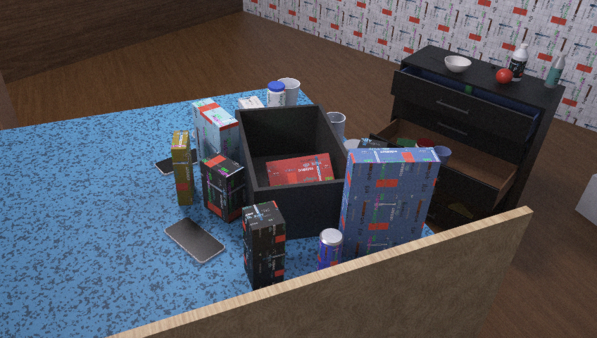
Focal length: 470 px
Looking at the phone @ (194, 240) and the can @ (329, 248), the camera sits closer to the can.
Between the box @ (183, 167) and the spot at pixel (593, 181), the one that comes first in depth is the box @ (183, 167).
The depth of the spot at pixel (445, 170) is 6.8 feet.
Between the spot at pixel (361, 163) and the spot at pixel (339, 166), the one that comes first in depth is the spot at pixel (361, 163).
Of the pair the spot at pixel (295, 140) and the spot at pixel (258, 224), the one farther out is the spot at pixel (295, 140).
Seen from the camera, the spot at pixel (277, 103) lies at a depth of 5.3 feet.
